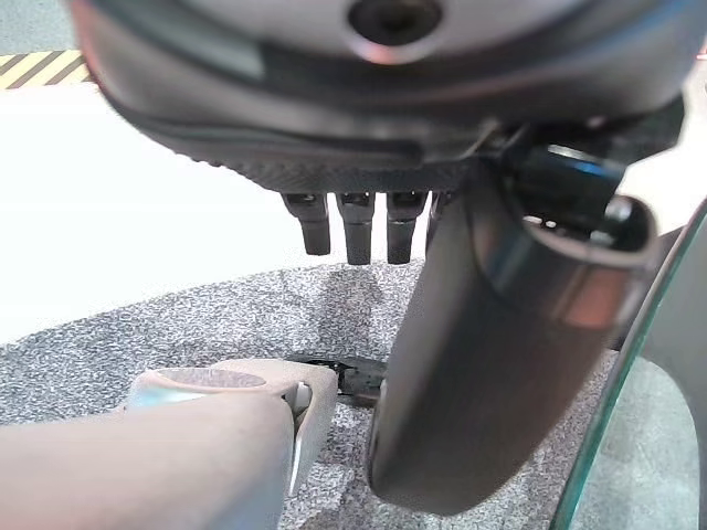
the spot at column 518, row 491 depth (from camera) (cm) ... 48
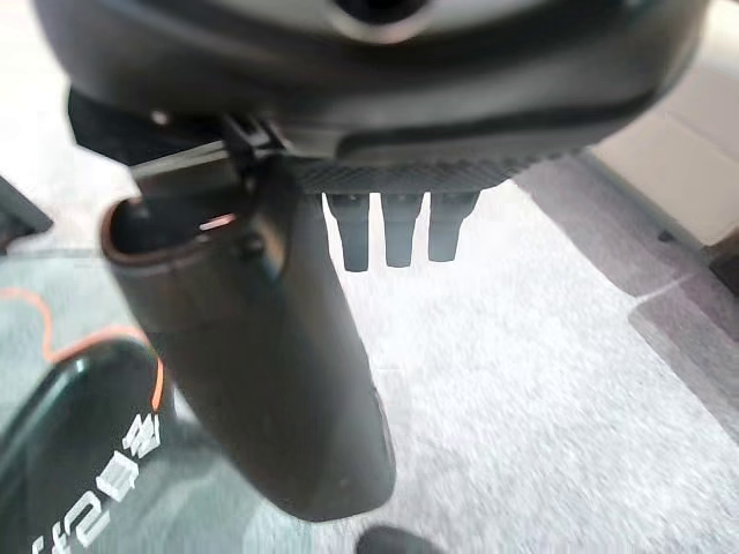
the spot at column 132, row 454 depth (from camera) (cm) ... 26
